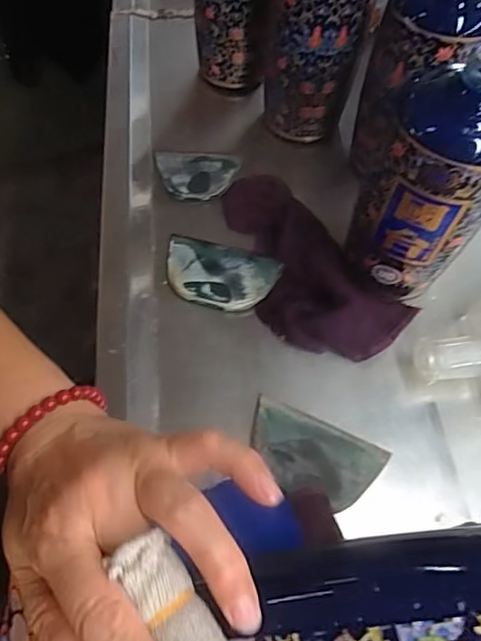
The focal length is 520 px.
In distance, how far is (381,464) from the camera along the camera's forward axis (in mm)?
358

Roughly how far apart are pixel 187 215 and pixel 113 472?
0.277 m

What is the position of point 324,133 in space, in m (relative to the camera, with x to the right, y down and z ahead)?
(0.081, -0.181, 0.493)

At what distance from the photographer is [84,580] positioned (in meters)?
0.196

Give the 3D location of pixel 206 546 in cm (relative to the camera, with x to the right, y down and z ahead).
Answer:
(-1.3, 8.3, 20.3)

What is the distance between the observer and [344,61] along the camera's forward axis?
419 millimetres

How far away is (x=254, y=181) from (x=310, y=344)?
165mm

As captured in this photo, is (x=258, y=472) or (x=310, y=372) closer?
(x=258, y=472)

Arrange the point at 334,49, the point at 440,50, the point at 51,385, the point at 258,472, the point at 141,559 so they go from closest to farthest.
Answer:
the point at 141,559
the point at 258,472
the point at 51,385
the point at 440,50
the point at 334,49

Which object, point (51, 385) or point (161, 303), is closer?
point (51, 385)

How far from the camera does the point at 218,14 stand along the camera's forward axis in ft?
1.487

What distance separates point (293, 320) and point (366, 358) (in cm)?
5.8

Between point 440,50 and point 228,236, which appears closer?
point 440,50

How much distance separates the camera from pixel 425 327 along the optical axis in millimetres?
417

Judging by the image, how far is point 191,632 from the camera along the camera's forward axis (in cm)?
19.7

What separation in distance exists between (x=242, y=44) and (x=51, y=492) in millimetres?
430

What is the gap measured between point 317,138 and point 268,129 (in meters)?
0.048

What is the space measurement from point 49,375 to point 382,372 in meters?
0.235

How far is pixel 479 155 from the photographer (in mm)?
293

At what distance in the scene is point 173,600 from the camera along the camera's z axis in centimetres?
20.1

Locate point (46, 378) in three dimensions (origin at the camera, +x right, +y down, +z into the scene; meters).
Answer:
(-0.107, 0.031, 0.290)

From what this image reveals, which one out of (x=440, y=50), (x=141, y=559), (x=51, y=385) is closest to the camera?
(x=141, y=559)

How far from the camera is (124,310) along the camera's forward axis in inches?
15.80
